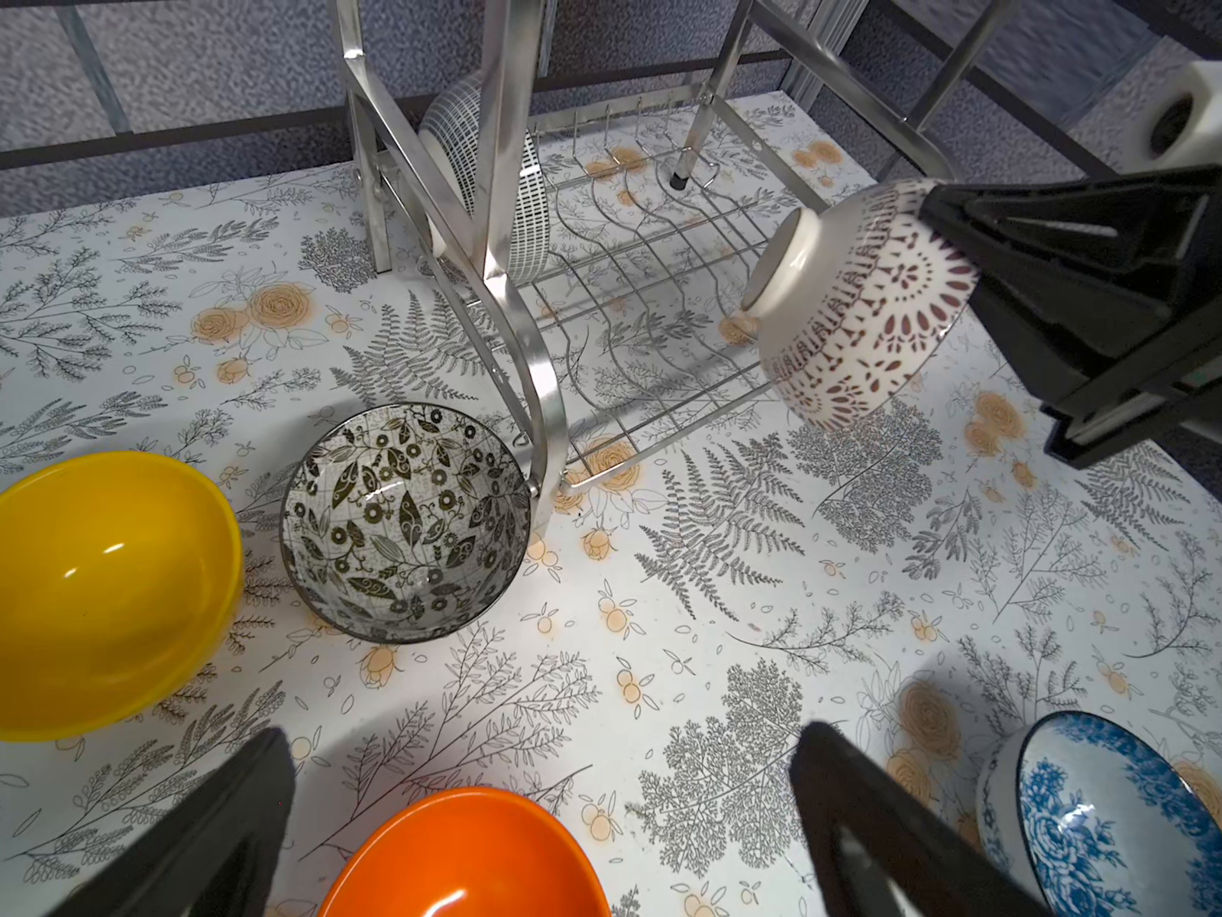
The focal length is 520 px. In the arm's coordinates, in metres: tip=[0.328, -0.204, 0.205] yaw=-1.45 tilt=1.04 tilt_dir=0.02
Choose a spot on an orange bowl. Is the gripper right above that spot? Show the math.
Orange bowl: pixel (471, 854)
Spot straight below the gripper: (470, 782)
Offset right in the image: about 0.000 m
Offset up in the image: about -0.025 m
Image right, in the arm's axes = (cos(yaw), sin(yaw)) = (cos(-1.45), sin(-1.45)) = (0.121, -0.993)
Image up, in the arm's axes = (-sin(yaw), cos(yaw)) = (0.993, 0.121)
Move = offset right * image right + offset up * image up = 0.000 * (0.121, -0.993) + (-0.025) * (0.993, 0.121) = (-0.025, -0.003) m
Goal = tip + move = (0.328, -0.204) + (-0.025, -0.003) = (0.303, -0.207) m
Distance to move = sqrt((-0.025)^2 + (-0.003)^2) = 0.025 m
Lined up (within 0.02 m)? 0.025 >= 0.02, so no
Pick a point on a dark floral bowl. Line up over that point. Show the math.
Dark floral bowl: pixel (405, 507)
Spot straight below the gripper: (470, 782)
Offset right in the image: about -0.048 m
Offset up in the image: about 0.128 m
Image right, in the arm's axes = (cos(yaw), sin(yaw)) = (cos(-1.45), sin(-1.45)) = (0.121, -0.993)
Image up, in the arm's axes = (-sin(yaw), cos(yaw)) = (0.993, 0.121)
Move = offset right * image right + offset up * image up = -0.048 * (0.121, -0.993) + 0.128 * (0.993, 0.121) = (0.121, 0.063) m
Goal = tip + move = (0.328, -0.204) + (0.121, 0.063) = (0.449, -0.141) m
Distance to move = sqrt(0.121^2 + 0.063^2) = 0.136 m
Lined up already (within 0.02 m)? 0.136 >= 0.02, so no
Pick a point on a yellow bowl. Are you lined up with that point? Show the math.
Yellow bowl: pixel (79, 594)
Spot straight below the gripper: (470, 782)
Offset right in the image: about -0.190 m
Offset up in the image: about 0.069 m
Image right, in the arm's axes = (cos(yaw), sin(yaw)) = (cos(-1.45), sin(-1.45)) = (0.121, -0.993)
Image up, in the arm's axes = (-sin(yaw), cos(yaw)) = (0.993, 0.121)
Move = offset right * image right + offset up * image up = -0.190 * (0.121, -0.993) + 0.069 * (0.993, 0.121) = (0.046, 0.197) m
Goal = tip + move = (0.328, -0.204) + (0.046, 0.197) = (0.374, -0.007) m
Distance to move = sqrt(0.046^2 + 0.197^2) = 0.202 m
Lined up (within 0.02 m)? 0.202 >= 0.02, so no
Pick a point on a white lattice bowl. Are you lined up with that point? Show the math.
White lattice bowl: pixel (450, 122)
Spot straight below the gripper: (470, 782)
Offset right in the image: about -0.040 m
Offset up in the image: about 0.276 m
Image right, in the arm's axes = (cos(yaw), sin(yaw)) = (cos(-1.45), sin(-1.45)) = (0.121, -0.993)
Image up, in the arm's axes = (-sin(yaw), cos(yaw)) = (0.993, 0.121)
Move = offset right * image right + offset up * image up = -0.040 * (0.121, -0.993) + 0.276 * (0.993, 0.121) = (0.269, 0.073) m
Goal = tip + move = (0.328, -0.204) + (0.269, 0.073) = (0.597, -0.131) m
Distance to move = sqrt(0.269^2 + 0.073^2) = 0.279 m
Lined up (within 0.02 m)? 0.279 >= 0.02, so no
